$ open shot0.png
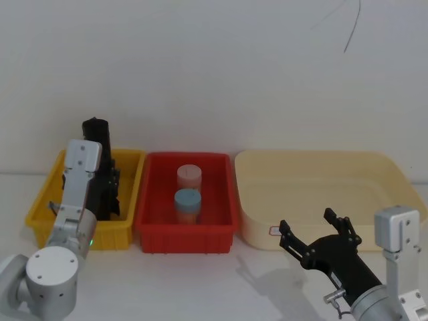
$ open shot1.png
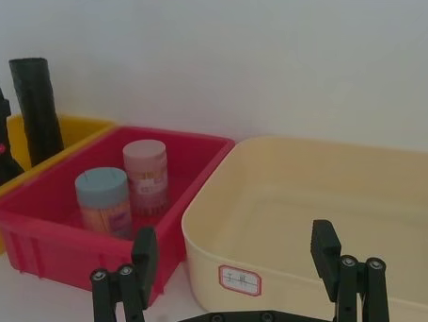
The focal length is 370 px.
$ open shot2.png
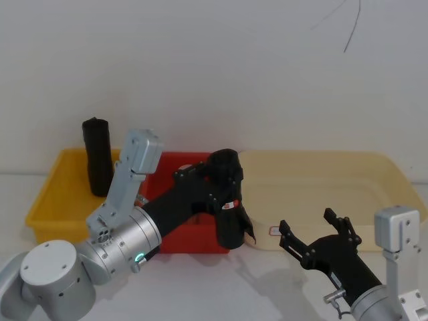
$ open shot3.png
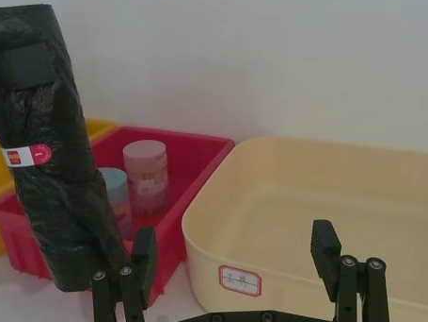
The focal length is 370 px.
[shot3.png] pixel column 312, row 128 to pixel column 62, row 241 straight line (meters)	0.34
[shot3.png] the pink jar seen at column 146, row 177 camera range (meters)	0.42
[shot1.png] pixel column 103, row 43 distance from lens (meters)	0.51
